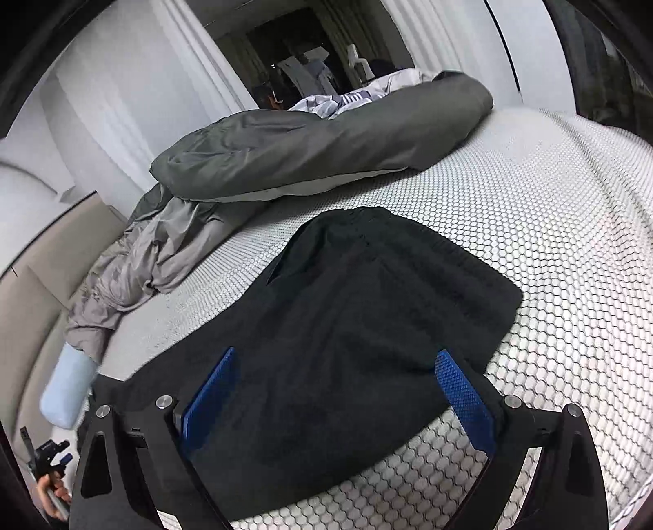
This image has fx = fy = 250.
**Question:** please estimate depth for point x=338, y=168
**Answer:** 41.4 cm

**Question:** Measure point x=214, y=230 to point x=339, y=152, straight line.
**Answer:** 42.3 cm

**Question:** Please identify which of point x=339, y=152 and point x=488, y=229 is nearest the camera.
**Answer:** Point x=488, y=229

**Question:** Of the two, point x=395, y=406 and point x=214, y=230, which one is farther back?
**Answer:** Point x=214, y=230

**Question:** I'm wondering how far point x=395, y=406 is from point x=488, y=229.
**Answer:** 23.7 cm

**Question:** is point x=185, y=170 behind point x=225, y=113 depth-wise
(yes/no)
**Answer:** No

